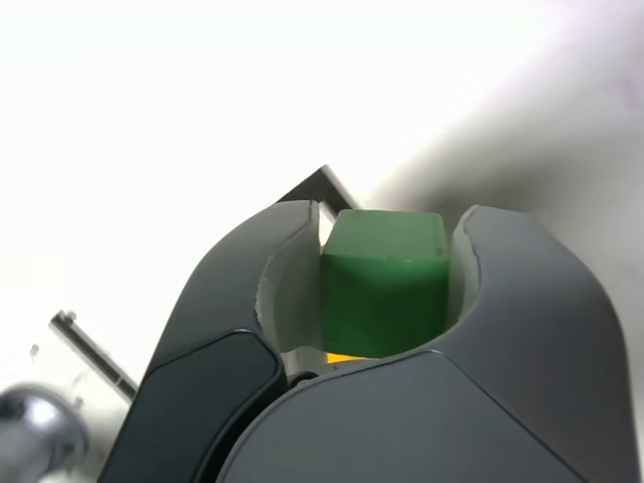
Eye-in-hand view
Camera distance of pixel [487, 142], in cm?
Around 23.9cm.
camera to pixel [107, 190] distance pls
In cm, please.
About 29.6cm.
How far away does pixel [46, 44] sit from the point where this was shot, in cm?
Depth: 26.3cm.
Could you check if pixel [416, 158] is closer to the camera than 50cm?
yes
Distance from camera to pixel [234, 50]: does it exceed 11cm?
yes
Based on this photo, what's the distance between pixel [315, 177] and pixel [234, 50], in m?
That's roughly 0.094m.
